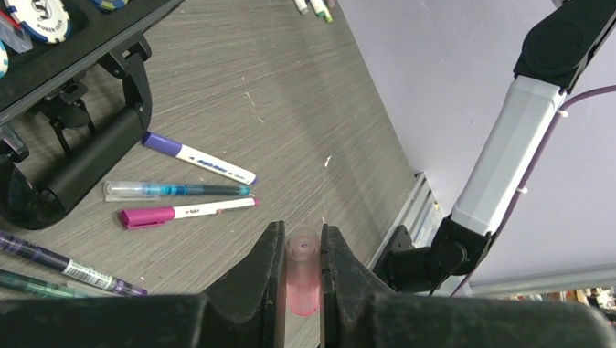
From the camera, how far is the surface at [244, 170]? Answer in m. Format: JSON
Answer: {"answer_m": 0.392}
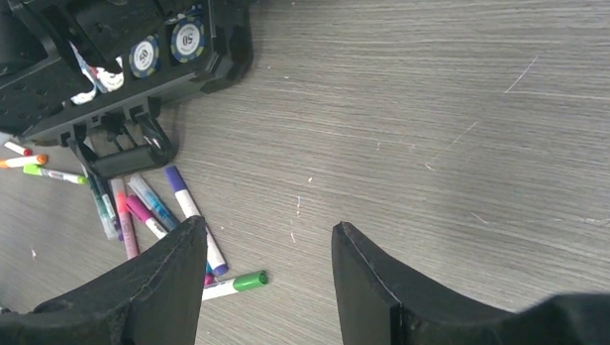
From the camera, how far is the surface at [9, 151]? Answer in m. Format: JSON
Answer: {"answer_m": 0.609}
